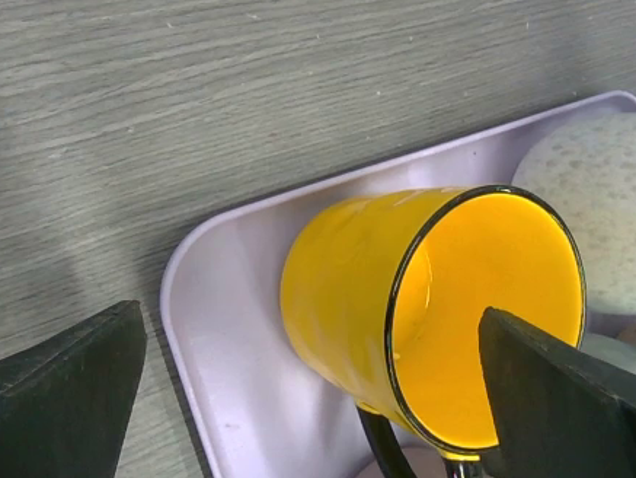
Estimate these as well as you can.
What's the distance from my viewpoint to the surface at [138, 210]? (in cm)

21.3 cm

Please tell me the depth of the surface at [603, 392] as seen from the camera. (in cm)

8.8 cm

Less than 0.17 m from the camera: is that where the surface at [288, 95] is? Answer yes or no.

No

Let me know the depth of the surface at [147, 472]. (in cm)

21.8 cm

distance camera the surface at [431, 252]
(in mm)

258 mm

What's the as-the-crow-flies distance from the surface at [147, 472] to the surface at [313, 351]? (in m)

0.080 m

